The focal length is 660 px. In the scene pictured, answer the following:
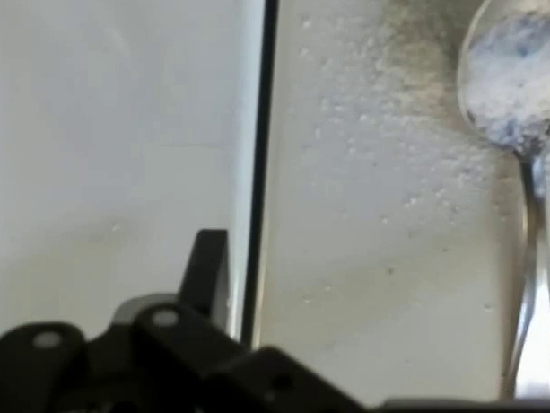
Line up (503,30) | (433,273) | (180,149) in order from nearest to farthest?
(503,30), (180,149), (433,273)

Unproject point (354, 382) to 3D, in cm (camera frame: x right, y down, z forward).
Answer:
(2.5, 5.5, 21.1)

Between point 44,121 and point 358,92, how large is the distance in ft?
0.258

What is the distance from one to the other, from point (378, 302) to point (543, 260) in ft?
0.157

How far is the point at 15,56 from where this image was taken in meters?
0.156

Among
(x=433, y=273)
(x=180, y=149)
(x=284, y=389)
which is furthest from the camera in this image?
(x=433, y=273)

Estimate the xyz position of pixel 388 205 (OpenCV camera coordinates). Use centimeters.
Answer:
(3.1, 0.0, 17.9)

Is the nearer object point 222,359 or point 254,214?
point 222,359

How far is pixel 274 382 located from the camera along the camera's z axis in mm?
92

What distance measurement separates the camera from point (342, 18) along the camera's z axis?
15.4cm

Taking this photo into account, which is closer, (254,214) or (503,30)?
(503,30)

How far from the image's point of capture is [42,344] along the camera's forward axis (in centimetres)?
10.6

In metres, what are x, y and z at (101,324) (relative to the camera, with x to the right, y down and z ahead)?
(-0.051, 0.034, 0.194)

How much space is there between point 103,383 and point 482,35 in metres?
0.105

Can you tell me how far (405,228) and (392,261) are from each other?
0.037 feet

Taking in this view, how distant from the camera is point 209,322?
0.383 ft

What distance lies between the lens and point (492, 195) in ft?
0.585

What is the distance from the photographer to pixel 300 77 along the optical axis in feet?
0.528

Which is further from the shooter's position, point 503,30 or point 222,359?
point 503,30

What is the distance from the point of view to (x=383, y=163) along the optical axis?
0.568 feet

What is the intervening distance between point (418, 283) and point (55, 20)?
0.121 m

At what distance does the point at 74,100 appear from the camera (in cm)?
16.2
